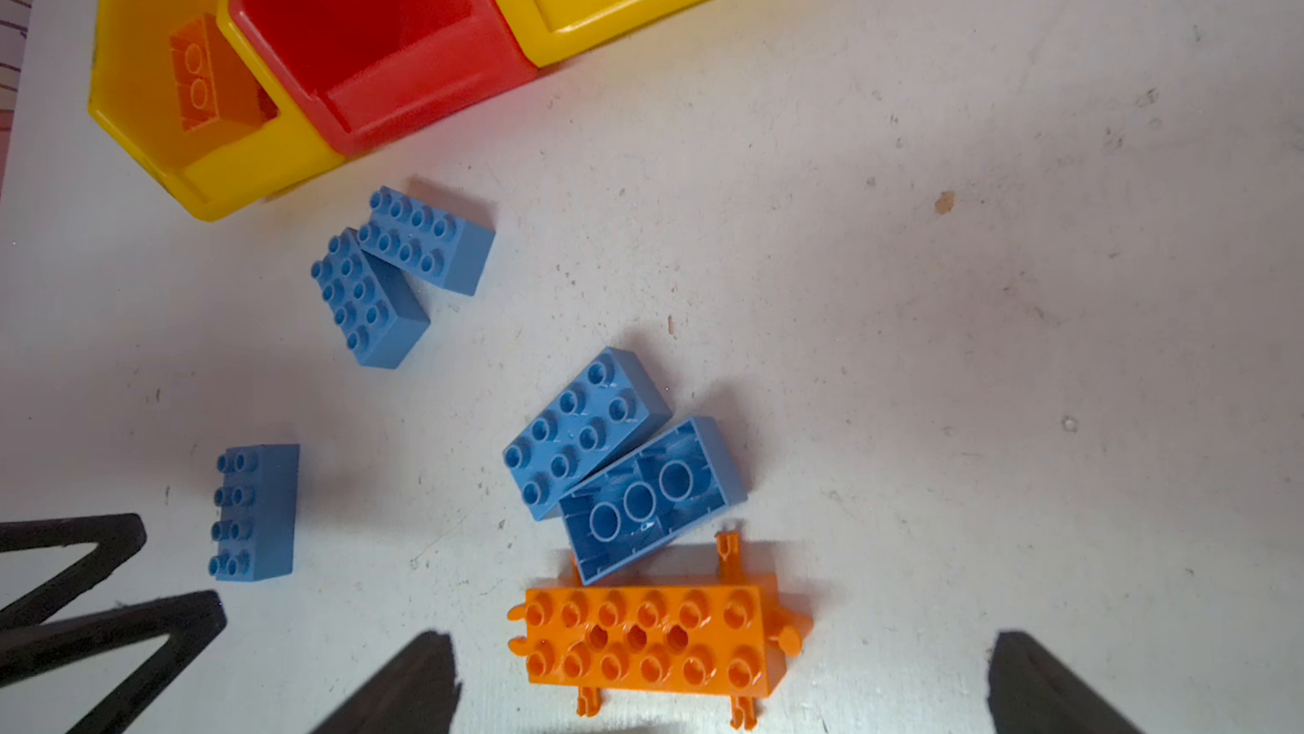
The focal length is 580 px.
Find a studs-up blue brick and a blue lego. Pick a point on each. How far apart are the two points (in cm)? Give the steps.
Studs-up blue brick: at (606, 410), depth ≈ 21.7 cm
Blue lego: at (372, 303), depth ≈ 27.4 cm
Offset across the image ≈ 12.9 cm
Depth offset = 27.4 - 21.7 = 5.7 cm
Total distance = sqrt(offset across the image^2 + depth offset^2) = sqrt(12.9^2 + 5.7^2) = 14.1 cm
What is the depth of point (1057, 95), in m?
0.195
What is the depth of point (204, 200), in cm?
32.6
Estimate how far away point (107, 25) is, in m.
0.307
